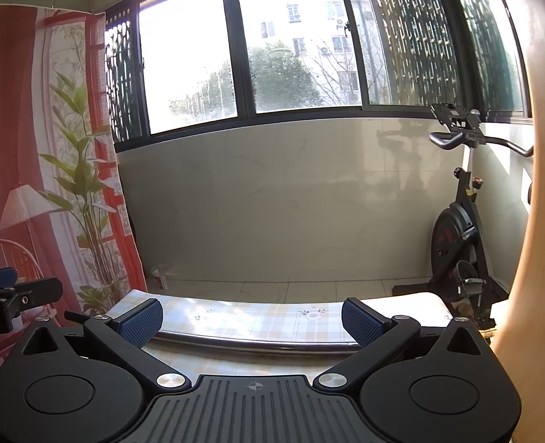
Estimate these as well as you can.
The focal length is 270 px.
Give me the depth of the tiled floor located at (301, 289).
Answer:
66.2 in
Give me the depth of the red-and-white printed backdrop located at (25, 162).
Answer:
26.0 in
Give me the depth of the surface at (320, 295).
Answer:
63.7 in
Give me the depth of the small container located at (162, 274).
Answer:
72.1 in
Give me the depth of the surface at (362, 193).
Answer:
59.3 in
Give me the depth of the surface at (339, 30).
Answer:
53.7 in
